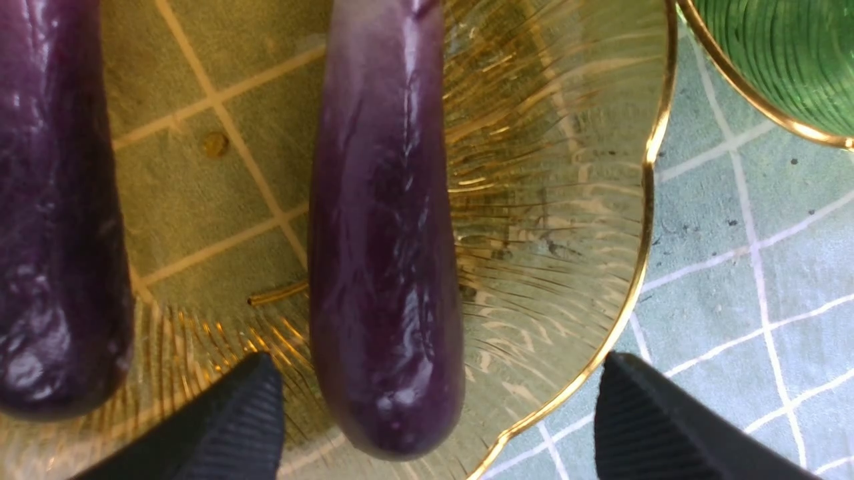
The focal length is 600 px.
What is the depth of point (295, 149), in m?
0.174
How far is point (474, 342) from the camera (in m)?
0.197
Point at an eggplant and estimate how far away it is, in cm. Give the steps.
Position in the image: (383, 285)
Opposite edges: (309, 232), (451, 226)
Apparent span = √((451 - 309)² + (232 - 226)²) = 142 px
True span ≈ 3.7 cm
Depth = focal length · true span / apparent span = 600 · 3.7 / 142 = 15.6 cm
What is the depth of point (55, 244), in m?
0.137
